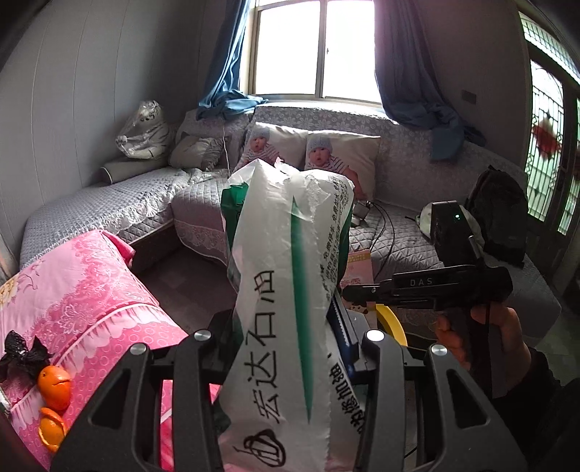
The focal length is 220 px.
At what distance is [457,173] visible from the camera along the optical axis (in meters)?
0.923

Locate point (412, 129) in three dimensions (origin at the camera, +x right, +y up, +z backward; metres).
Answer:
(0.703, 0.615, -1.036)

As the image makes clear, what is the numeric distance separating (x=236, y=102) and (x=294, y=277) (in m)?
1.795

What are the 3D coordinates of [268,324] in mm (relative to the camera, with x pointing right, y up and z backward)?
(-7, -27, -66)

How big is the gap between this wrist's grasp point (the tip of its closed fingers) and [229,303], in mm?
960

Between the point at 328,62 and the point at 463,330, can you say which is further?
the point at 328,62

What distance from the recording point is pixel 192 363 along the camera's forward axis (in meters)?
0.060

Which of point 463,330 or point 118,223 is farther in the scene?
point 118,223

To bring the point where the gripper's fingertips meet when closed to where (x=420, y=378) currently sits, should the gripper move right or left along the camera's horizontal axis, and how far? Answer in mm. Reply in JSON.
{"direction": "right", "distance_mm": 50}

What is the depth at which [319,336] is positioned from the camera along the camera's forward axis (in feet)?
0.215

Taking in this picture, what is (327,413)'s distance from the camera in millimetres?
54

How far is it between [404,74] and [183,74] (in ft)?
6.627

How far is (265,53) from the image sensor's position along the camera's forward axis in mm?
1579

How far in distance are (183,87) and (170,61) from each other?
0.350 m

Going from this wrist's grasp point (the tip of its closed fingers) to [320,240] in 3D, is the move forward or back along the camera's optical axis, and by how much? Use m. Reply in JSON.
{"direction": "back", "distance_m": 0.039}

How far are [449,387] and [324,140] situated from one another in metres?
1.195

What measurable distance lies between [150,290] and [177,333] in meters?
0.929

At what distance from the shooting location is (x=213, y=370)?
0.064 metres

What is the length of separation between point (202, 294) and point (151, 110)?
147.7cm

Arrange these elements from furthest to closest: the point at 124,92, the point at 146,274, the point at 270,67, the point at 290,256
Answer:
the point at 270,67 → the point at 124,92 → the point at 146,274 → the point at 290,256

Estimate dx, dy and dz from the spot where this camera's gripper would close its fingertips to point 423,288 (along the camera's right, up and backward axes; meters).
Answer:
(0.115, -0.010, -0.033)

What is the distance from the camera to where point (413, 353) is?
7.3 cm

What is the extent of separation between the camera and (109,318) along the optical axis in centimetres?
23.5

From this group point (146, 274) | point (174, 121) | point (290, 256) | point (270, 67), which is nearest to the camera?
point (290, 256)

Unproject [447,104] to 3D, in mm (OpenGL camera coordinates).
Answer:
(993, 831, -952)

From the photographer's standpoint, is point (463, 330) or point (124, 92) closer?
point (463, 330)

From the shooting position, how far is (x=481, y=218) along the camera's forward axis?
0.774m
